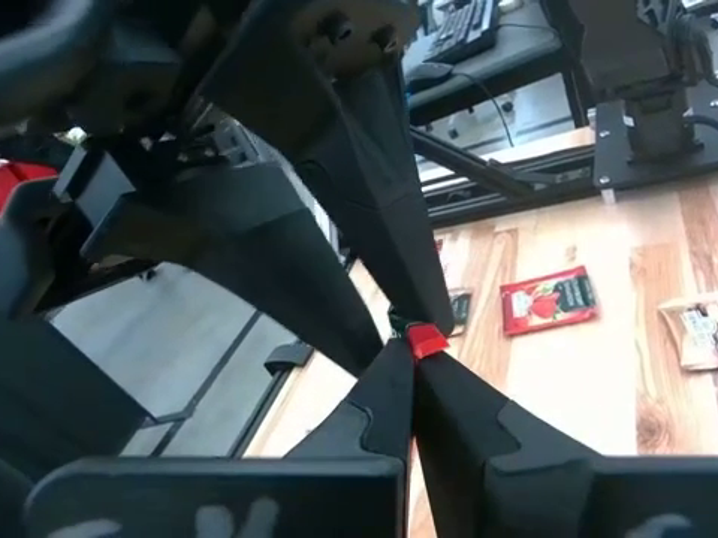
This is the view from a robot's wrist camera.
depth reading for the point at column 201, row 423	1.969m
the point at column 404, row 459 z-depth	0.060m
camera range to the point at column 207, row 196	0.124m
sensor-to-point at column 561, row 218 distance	0.498m
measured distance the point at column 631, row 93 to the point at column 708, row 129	0.093m
